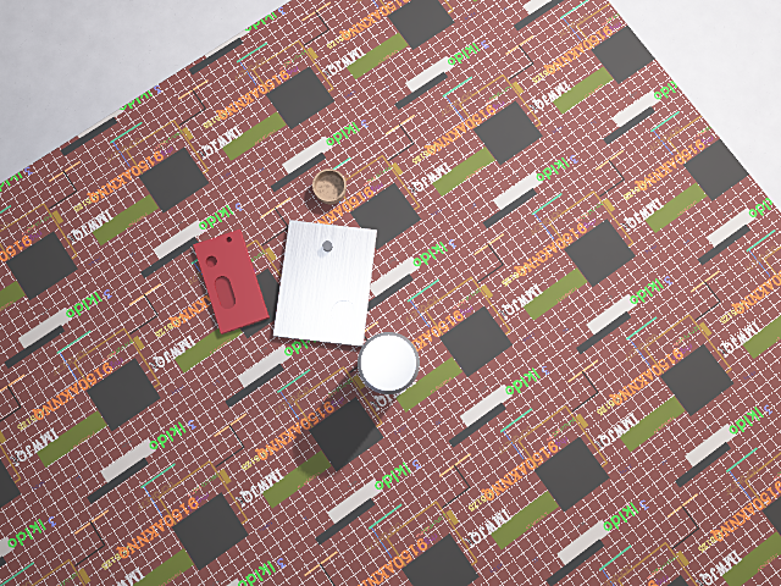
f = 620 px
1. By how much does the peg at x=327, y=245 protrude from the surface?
0.4 inches
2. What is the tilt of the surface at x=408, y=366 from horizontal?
1°
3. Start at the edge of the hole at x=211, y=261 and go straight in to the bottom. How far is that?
0.3 inches
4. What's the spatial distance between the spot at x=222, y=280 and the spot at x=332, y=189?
7.1 inches
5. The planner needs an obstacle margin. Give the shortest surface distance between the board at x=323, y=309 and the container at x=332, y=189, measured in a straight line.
1.1 inches
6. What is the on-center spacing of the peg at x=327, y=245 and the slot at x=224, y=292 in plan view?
5.5 inches
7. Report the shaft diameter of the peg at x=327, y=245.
0.5 inches
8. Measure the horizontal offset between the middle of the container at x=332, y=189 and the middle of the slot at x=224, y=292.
7.4 inches
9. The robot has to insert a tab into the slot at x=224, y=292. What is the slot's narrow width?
0.8 inches
